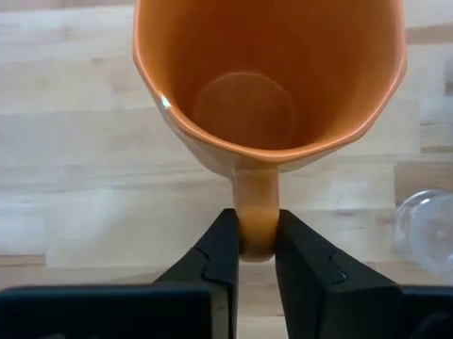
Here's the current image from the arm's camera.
To bring the jaws onto the orange ceramic mug at pixel (270, 85) vertically in the wrist view, the gripper should travel 4.5 cm up.
Taken left-right from the claw, the orange ceramic mug at pixel (270, 85) is located 0.7 cm to the right.
